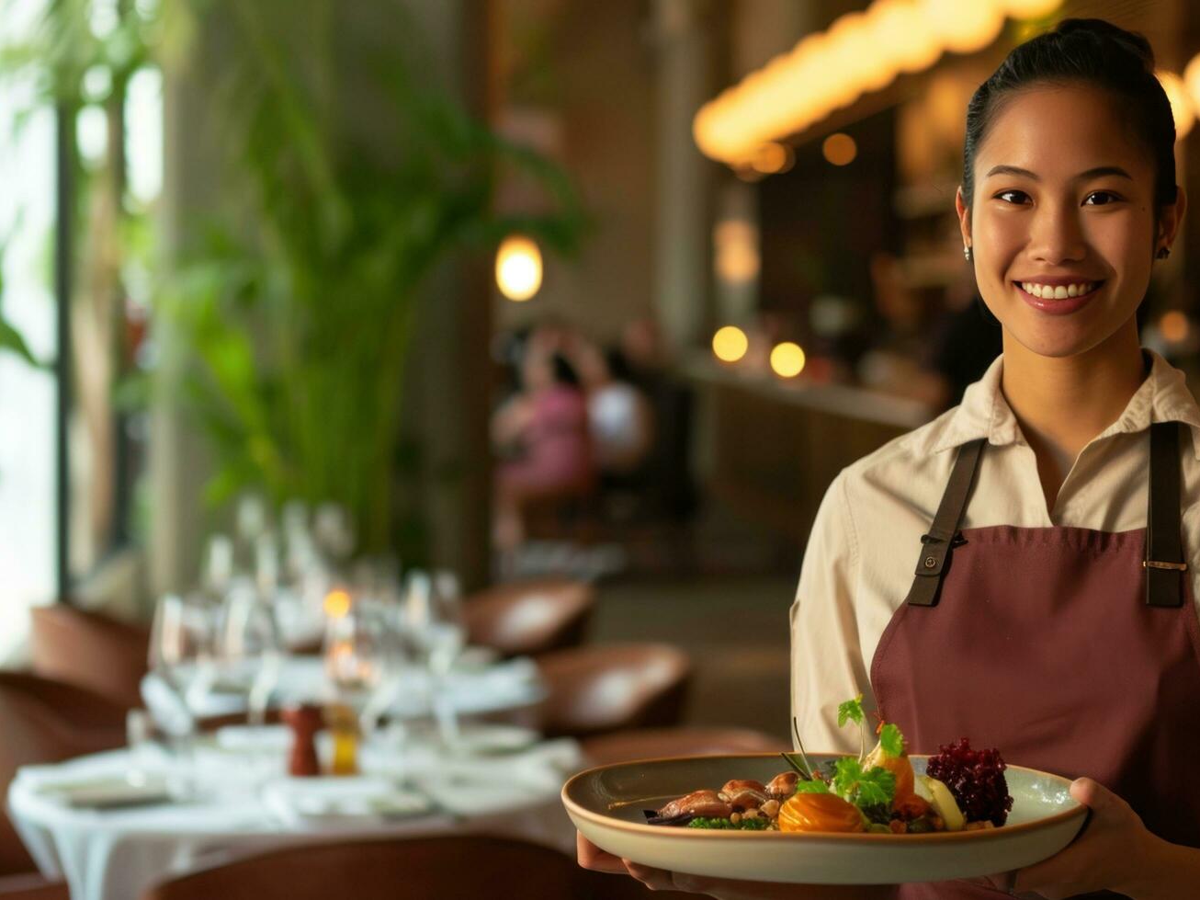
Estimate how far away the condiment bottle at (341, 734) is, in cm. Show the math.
Opposite edges: (341, 702), (347, 776)
True size: about 14.4 cm
Size in the image = sqrt((347 - 341)^2 + (776 - 702)^2) = 74 px
Focal length: about 1850 px
Depth = focal length * true size / size in the image = 1850 * 14.4 / 74 = 360.0 cm
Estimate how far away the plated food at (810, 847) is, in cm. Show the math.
Opposite edges: (569, 821), (1071, 794)
True size: about 33.9 cm
Size in the image = sqrt((1071 - 569)^2 + (821 - 794)^2) = 503 px
Depth = focal length * true size / size in the image = 1850 * 33.9 / 503 = 124.7 cm
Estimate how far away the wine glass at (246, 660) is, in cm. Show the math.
Opposite edges: (250, 582), (250, 723)
True size: about 28.4 cm
Size in the image = 723 - 582 = 141 px
Depth = focal length * true size / size in the image = 1850 * 28.4 / 141 = 372.6 cm
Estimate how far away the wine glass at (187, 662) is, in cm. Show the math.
Opposite edges: (198, 592), (193, 718)
True size: about 24.0 cm
Size in the image = sqrt((198 - 193)^2 + (718 - 592)^2) = 126 px
Depth = focal length * true size / size in the image = 1850 * 24.0 / 126 = 352.4 cm
